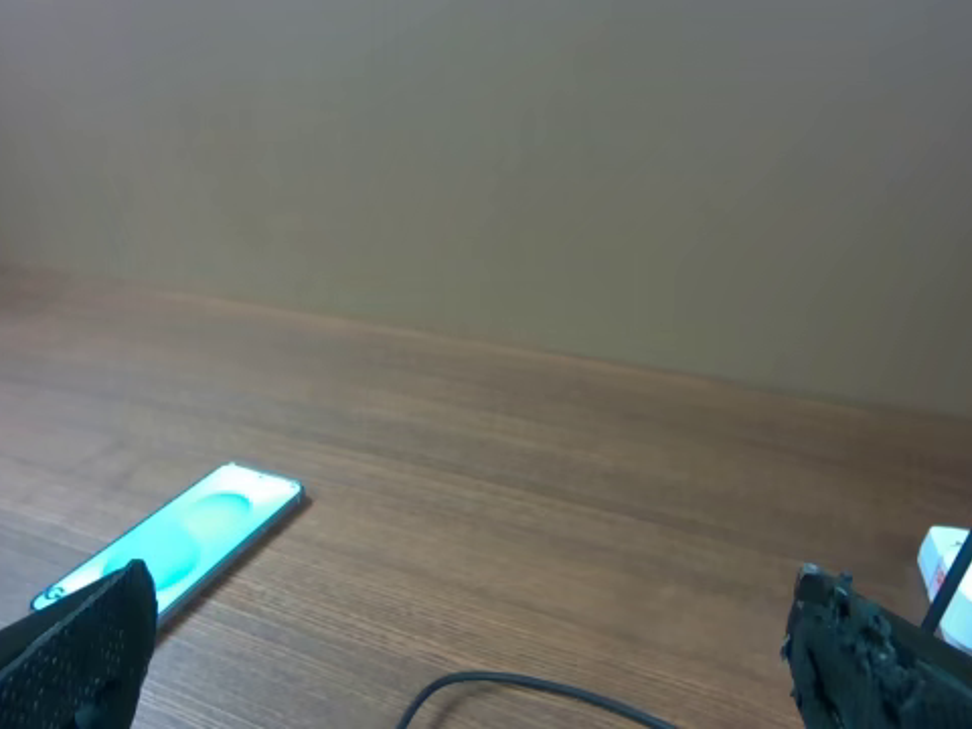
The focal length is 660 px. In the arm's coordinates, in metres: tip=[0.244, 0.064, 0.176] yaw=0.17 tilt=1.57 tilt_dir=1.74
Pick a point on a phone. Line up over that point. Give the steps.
Phone: at (189, 539)
Where the gripper would land: below the image
Offset right in the image ≈ -0.156 m
Offset up in the image ≈ 0.221 m
Image right, in the arm's axes = (cos(yaw), sin(yaw)) = (cos(0.17), sin(0.17)) = (0.986, 0.169)
Image up, in the arm's axes = (-sin(yaw), cos(yaw)) = (-0.169, 0.986)
Move = offset right * image right + offset up * image up = -0.156 * (0.986, 0.169) + 0.221 * (-0.169, 0.986) = (-0.191, 0.192) m
Target = tip + move = (0.244, 0.064) + (-0.191, 0.192) = (0.053, 0.256) m
Length of the move = sqrt((-0.191)^2 + 0.192^2) = 0.271 m
Lined up before moving (within 0.02 m)? 0.271 >= 0.02, so no
